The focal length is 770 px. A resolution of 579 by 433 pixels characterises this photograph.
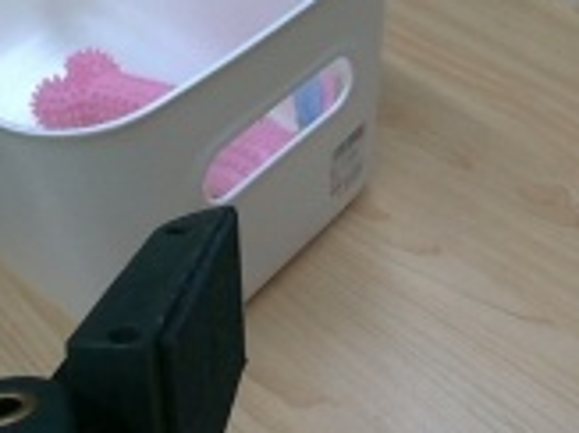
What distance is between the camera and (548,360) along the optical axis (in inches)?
13.09

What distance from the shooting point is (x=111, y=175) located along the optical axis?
0.796 ft

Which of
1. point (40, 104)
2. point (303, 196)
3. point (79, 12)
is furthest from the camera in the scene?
point (79, 12)

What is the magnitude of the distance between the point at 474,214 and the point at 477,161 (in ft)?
0.129

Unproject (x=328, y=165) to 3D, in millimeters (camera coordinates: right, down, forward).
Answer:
(18, -23, 341)

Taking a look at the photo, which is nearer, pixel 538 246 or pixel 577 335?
pixel 577 335

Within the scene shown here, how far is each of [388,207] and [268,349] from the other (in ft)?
0.336

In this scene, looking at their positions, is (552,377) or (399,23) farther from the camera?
(399,23)

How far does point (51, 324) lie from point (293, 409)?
0.120 meters

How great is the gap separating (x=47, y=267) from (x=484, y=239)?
0.203m

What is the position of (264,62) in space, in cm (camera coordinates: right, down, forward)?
(-0.7, -5.1, 26.0)

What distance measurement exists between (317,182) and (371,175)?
0.259 feet

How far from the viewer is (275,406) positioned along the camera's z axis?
32.8cm

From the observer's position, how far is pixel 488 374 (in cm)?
33.0

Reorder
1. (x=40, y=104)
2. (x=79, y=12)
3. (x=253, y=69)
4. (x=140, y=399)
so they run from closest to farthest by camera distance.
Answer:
(x=140, y=399)
(x=253, y=69)
(x=40, y=104)
(x=79, y=12)

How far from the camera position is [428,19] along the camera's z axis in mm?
501

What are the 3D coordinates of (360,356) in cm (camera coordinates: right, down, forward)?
(3.2, 6.3, 34.1)

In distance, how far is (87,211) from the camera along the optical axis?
0.254 m

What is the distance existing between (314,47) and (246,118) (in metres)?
0.038

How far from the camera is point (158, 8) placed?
46.7cm

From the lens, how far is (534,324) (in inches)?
13.61

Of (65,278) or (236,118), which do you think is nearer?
(236,118)

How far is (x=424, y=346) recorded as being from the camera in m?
0.342
